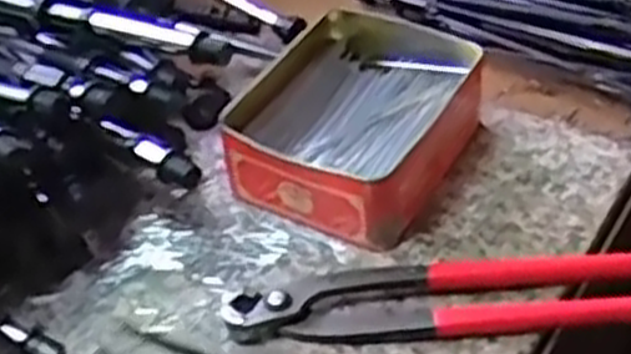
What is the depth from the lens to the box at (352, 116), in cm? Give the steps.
Edge pixels: (230, 101), (442, 182)
Actual size parallel to the image plane ~ 11.7 cm
Size in the image = sqrt((442 - 230)**2 + (182 - 101)**2) = 227 px
Focal length ~ 990 px
Distance = focal length * actual size / size in the image = 990 * 11.7 / 227 = 51.0 cm
